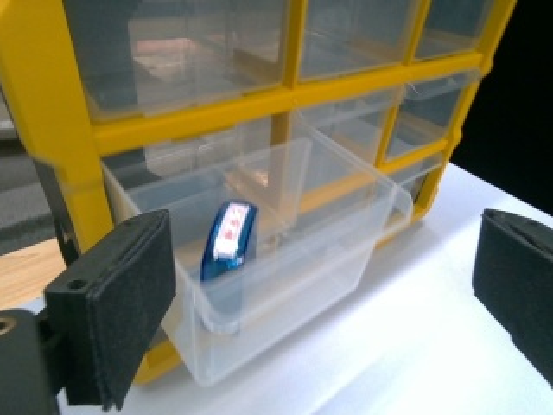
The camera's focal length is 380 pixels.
Can you see whether the surface at (393, 332) or the surface at (324, 199) is farther from the camera? Reply in plain English.
=> The farther one is the surface at (393, 332).
distance camera the surface at (222, 298)
Reply in plain English.
=> I'd estimate 0.136 metres.
Length of the straight line joining the surface at (222, 298) and the surface at (111, 120)? Reply in plain English.
=> Looks like 0.101 metres.
Taking the surface at (97, 341) as the closer one, how much farther is the surface at (477, 370)? Reply in plain English.
=> Roughly 0.266 metres farther from the camera.
